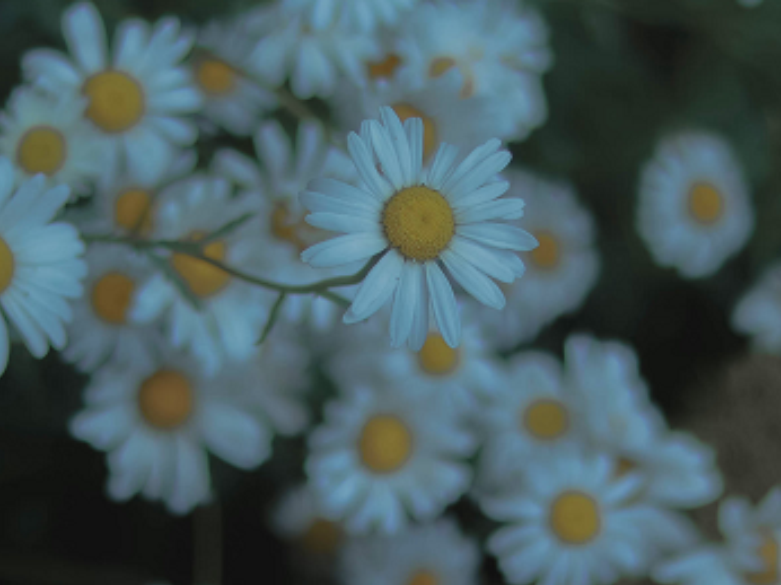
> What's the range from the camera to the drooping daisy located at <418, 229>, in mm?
Its depth is about 281 mm.
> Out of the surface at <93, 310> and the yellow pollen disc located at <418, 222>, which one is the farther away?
The more distant is the surface at <93, 310>.
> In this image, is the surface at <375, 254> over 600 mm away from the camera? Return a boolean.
false
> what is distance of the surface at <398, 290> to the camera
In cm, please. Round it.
About 28 cm.
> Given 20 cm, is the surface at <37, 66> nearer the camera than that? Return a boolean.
false
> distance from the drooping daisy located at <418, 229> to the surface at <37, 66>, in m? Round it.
~0.11 m
